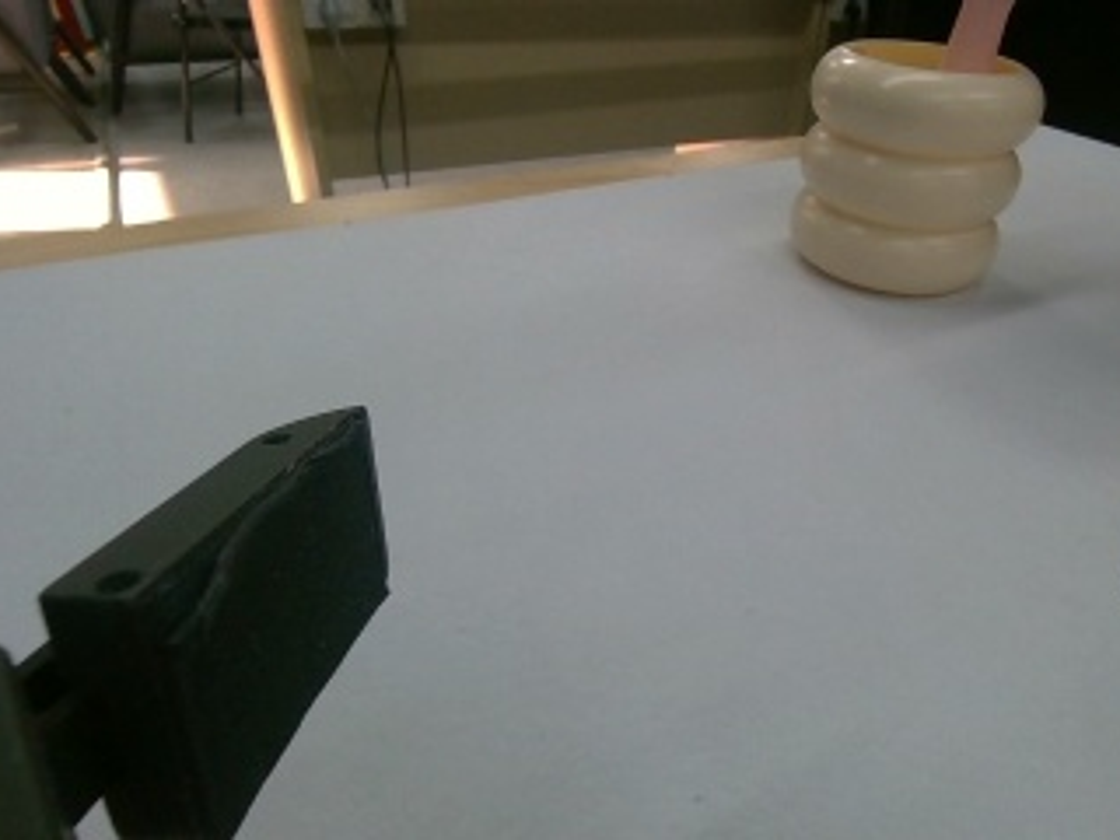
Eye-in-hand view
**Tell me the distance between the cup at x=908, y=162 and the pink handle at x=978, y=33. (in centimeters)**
6.3 cm.

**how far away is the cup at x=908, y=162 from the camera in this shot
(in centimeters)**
32.7 cm.

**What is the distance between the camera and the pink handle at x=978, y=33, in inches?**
12.8 in.

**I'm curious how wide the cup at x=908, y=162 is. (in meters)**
0.098 m.

